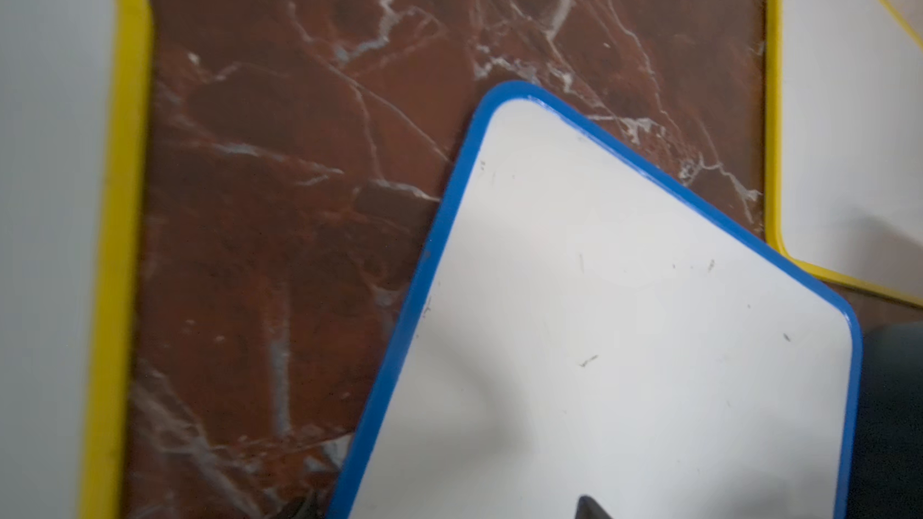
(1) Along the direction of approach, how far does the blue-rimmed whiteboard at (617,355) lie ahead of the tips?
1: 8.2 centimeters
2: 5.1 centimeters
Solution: 2
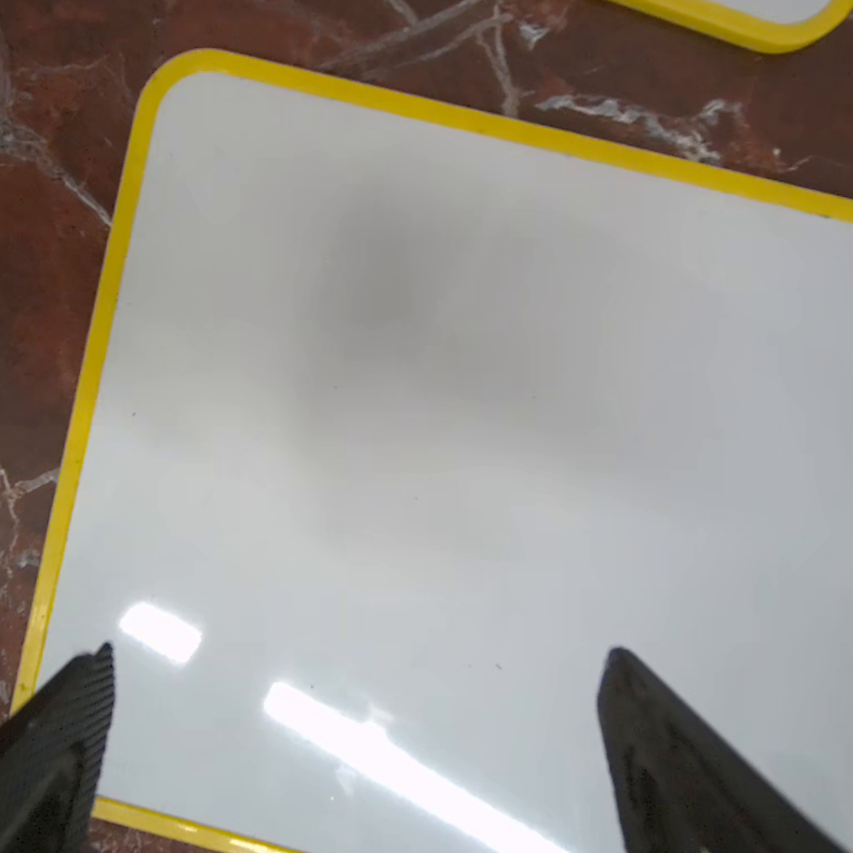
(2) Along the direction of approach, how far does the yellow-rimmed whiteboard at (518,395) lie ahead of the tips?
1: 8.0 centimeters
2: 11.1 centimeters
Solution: 1
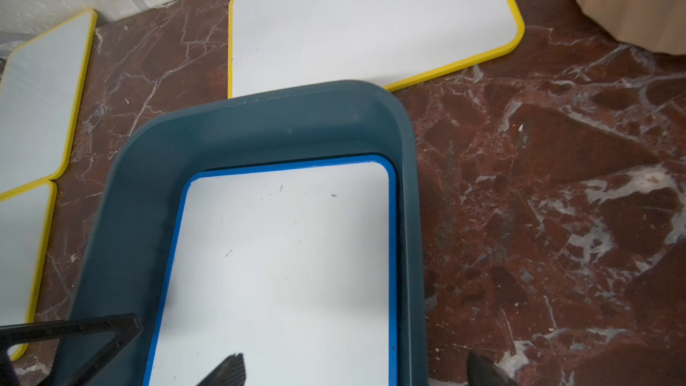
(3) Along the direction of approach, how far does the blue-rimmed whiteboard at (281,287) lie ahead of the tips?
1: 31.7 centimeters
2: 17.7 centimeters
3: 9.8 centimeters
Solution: 3
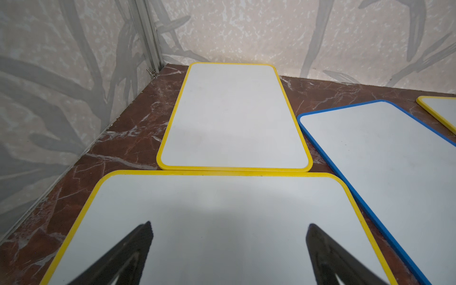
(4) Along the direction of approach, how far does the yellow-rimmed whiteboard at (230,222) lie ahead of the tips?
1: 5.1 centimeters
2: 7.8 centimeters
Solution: 1
